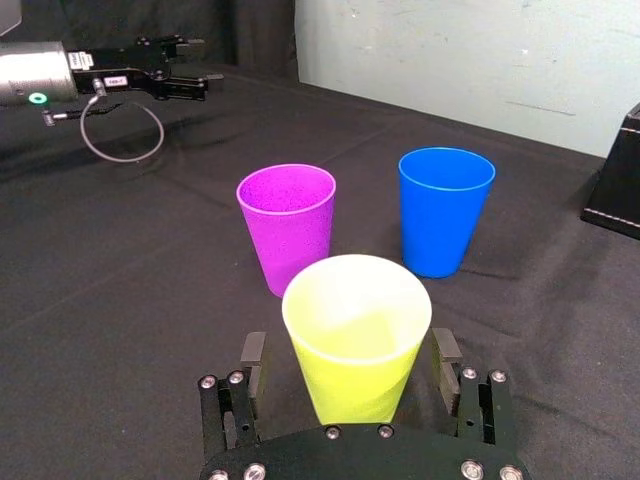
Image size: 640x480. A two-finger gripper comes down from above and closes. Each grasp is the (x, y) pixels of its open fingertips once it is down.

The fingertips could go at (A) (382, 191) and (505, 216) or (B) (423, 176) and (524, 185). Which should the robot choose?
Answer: A

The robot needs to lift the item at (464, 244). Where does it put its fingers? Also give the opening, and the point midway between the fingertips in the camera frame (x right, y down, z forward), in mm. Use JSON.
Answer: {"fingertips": [[381, 196], [502, 212]], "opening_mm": 84, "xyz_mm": [83, -30, 282]}

